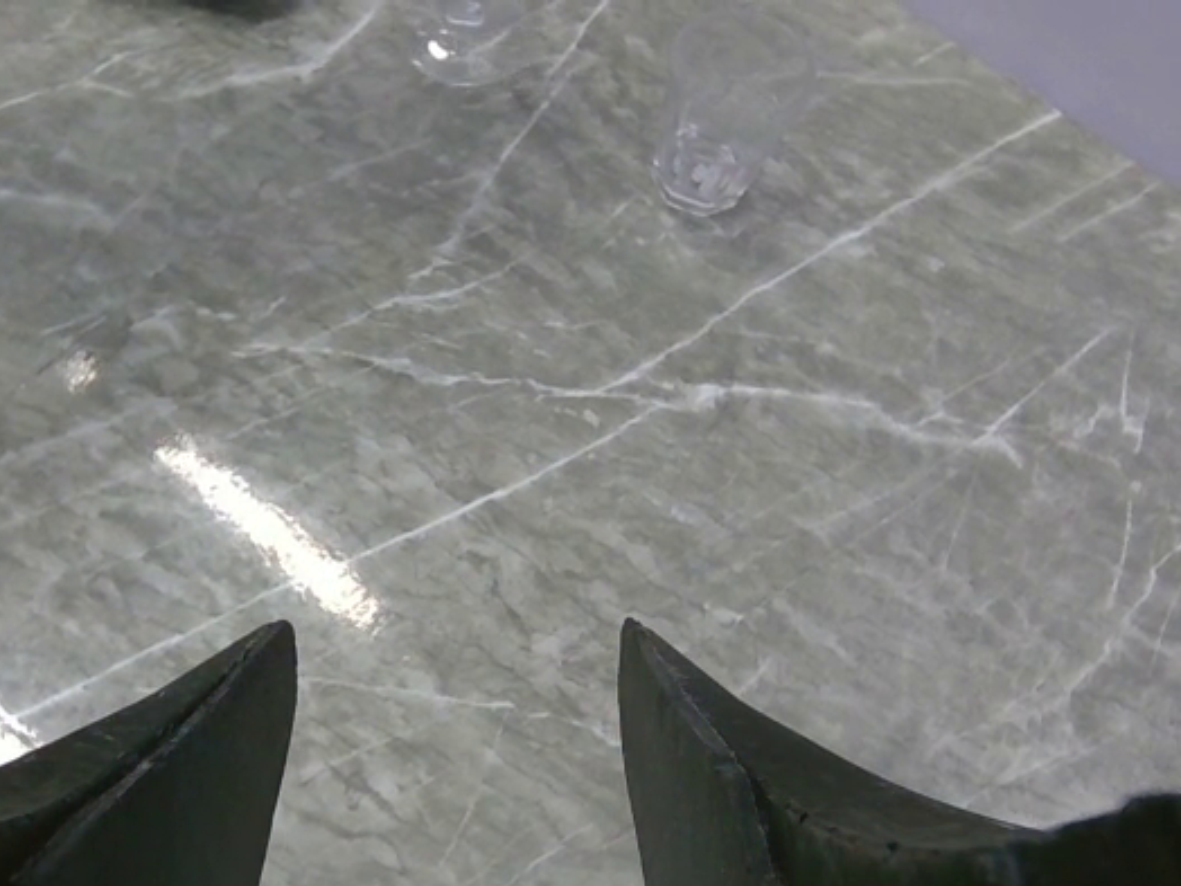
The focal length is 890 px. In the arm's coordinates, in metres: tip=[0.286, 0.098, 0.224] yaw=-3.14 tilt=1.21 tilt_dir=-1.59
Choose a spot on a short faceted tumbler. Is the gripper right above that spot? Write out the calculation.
Short faceted tumbler: pixel (744, 73)
Going straight down, the gripper lands at: (444, 758)
Offset right in the picture ≈ 0.152 m
Offset up in the picture ≈ 0.356 m
Picture right, in the arm's axes = (cos(yaw), sin(yaw)) = (cos(-3.14), sin(-3.14)) = (-1.000, -0.002)
Picture up, in the arm's axes = (-sin(yaw), cos(yaw)) = (0.002, -1.000)
Move = offset right * picture right + offset up * picture up = 0.152 * (-1.000, -0.002) + 0.356 * (0.002, -1.000) = (-0.151, -0.356) m
New position = tip + move = (0.286, 0.098) + (-0.151, -0.356) = (0.135, -0.258) m
Length of the move = sqrt((-0.151)^2 + (-0.356)^2) = 0.387 m
Lined up (within 0.02 m)? 0.387 >= 0.02, so no
